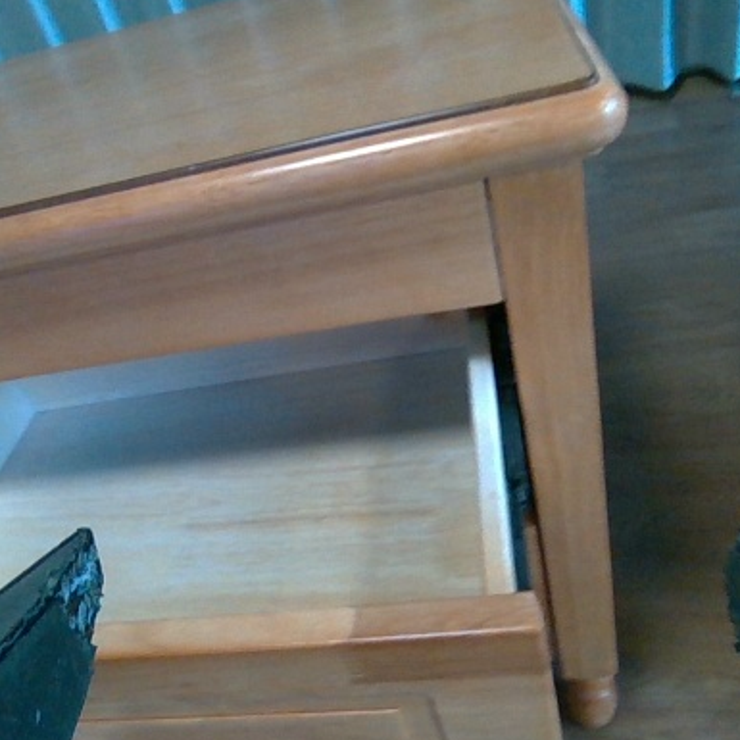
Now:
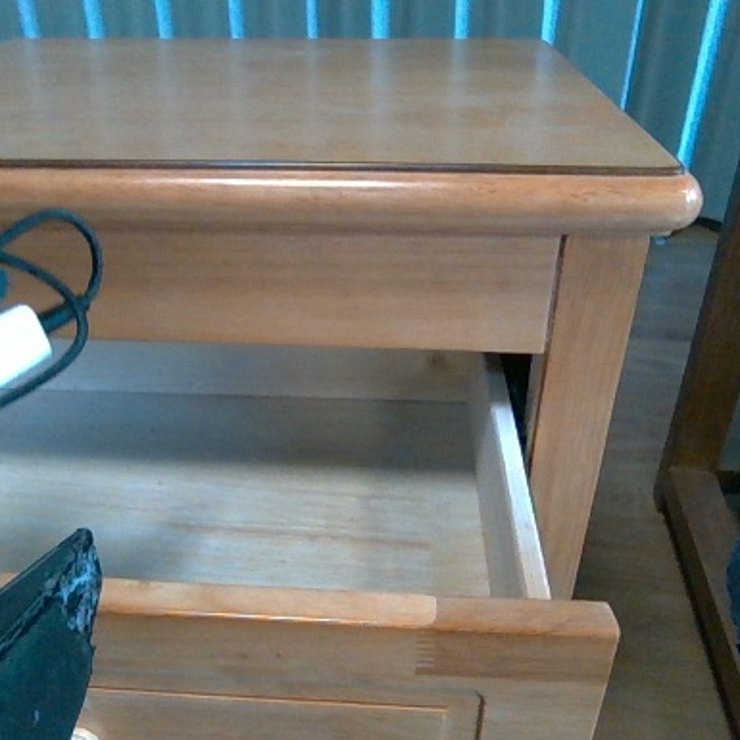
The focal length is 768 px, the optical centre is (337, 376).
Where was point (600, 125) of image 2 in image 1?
[525, 36]
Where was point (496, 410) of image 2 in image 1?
[474, 366]
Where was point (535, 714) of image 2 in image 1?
[487, 705]
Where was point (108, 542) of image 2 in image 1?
[131, 552]
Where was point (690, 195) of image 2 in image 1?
[610, 105]
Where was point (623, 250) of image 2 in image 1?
[555, 179]
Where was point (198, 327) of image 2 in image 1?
[153, 342]
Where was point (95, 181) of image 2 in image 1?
[6, 230]
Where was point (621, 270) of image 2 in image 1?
[558, 201]
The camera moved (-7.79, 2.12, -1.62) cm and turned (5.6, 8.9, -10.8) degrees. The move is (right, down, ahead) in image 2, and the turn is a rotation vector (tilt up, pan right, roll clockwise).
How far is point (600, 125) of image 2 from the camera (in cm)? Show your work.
Match in image 1: (525, 36)
Lens distortion: small
Corrected for the turn = (525, 36) rotated by (-5.6, -8.9, 10.8) degrees = (448, 158)
Parallax in x = 448 - 600 = -152 px
Pixels from centre = 448 - 337 = 111 px
Depth = (focal length · move right - pixels from centre · move ahead) / parallax = (768 · (-7.79) - 111 · (-1.62)) / (-152) = (-5982.72 - (-179.82)) / (-152) = -5802.9 / (-152) = 38.2 cm
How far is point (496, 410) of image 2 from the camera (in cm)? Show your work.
Match in image 1: (474, 366)
Lens distortion: small
Corrected for the turn = (474, 366) rotated by (-5.6, -8.9, 10.8) degrees = (347, 455)
Parallax in x = 347 - 496 = -149 px
Pixels from centre = 347 - 337 = 10 px
Depth = (focal length · move right - pixels from centre · move ahead) / parallax = (768 · (-7.79) - 10 · (-1.62)) / (-149) = (-5982.72 - (-16.2)) / (-149) = -5966.52 / (-149) = 40.0 cm
